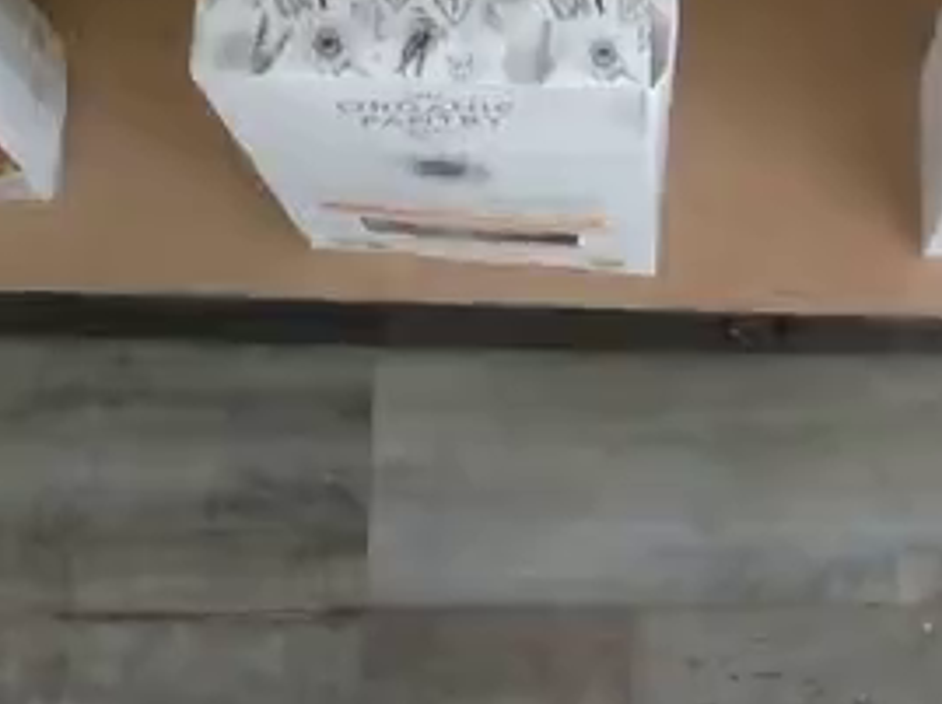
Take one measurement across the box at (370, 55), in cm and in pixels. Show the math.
Real span ~ 12.2 cm
Edge pixels: (198, 42), (669, 79)
Span in pixels = sqrt((669 - 198)**2 + (79 - 42)**2) = 472 px
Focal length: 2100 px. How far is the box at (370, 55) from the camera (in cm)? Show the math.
Distance = focal length * real span / span in pixels = 2100 * 12.2 / 472 = 54.3 cm
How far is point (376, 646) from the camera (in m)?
0.767
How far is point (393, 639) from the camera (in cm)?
76.7
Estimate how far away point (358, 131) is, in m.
0.582
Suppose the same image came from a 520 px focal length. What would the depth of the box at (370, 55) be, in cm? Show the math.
Distance = focal length * real span / span in pixels = 520 * 12.2 / 472 = 13.4 cm
